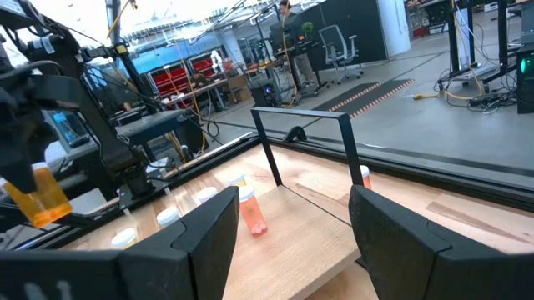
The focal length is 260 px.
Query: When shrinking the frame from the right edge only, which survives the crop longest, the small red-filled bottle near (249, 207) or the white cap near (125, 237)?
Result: the white cap
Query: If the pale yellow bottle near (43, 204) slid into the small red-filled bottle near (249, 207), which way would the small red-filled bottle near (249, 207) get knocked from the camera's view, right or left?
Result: right
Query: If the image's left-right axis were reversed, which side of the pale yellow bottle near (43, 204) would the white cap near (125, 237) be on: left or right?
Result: left
